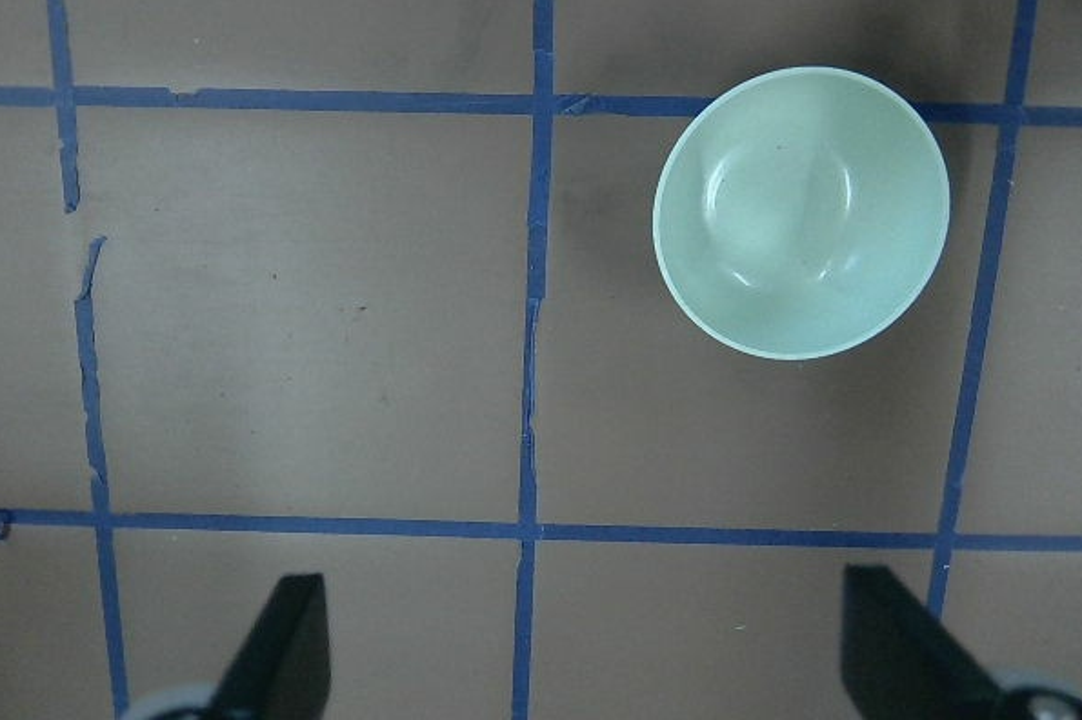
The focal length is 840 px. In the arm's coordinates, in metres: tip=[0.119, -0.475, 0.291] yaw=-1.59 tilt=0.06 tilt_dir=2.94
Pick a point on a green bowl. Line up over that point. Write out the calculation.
Green bowl: at (801, 202)
Where the gripper would land: (549, 304)
Error right in the picture ~ 0.130 m
Error up in the picture ~ 0.053 m
Picture right, in the arm's axes = (cos(yaw), sin(yaw)) = (cos(-1.59), sin(-1.59)) = (-0.019, -1.000)
Picture up, in the arm's axes = (-sin(yaw), cos(yaw)) = (1.000, -0.019)
Move = error right * picture right + error up * picture up = 0.130 * (-0.019, -1.000) + 0.053 * (1.000, -0.019) = (0.051, -0.131) m
New position = tip + move = (0.119, -0.475) + (0.051, -0.131) = (0.170, -0.606) m
Length of the move = sqrt(0.051**2 + (-0.131)**2) = 0.141 m
Already lined up (within 0.02 m)? 0.141 >= 0.02, so no
